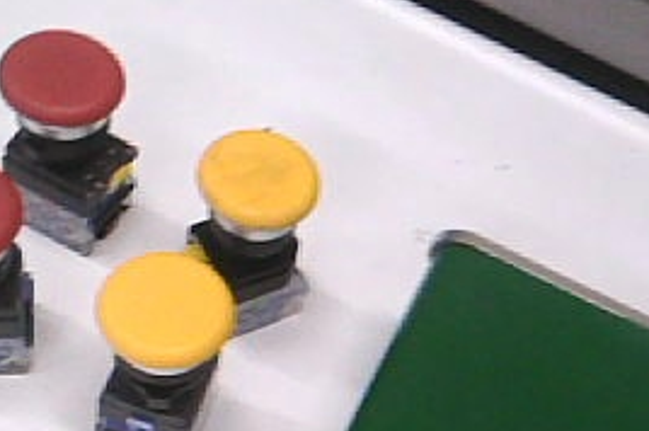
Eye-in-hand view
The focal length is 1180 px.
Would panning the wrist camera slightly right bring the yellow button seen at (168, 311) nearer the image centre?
No.
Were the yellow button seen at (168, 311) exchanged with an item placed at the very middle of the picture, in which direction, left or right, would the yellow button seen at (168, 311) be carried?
Right.
